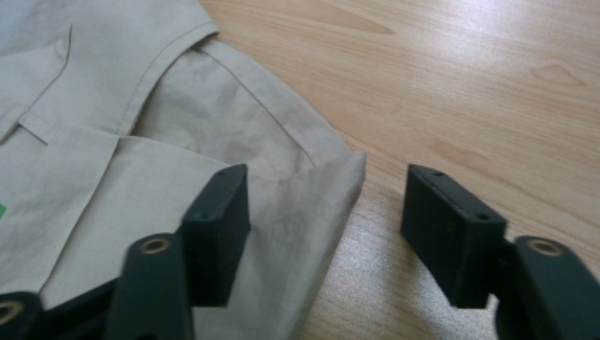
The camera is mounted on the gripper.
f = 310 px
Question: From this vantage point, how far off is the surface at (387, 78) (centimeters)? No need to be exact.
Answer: Roughly 14 cm.

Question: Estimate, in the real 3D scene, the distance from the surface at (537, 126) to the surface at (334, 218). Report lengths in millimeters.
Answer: Best guess: 98 mm.

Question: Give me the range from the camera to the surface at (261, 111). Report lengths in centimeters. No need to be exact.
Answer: 11 cm.

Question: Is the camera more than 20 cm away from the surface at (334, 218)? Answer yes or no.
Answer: no

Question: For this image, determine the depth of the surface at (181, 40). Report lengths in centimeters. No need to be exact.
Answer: 12 cm from the camera.

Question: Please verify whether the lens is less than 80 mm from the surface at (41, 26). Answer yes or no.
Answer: no

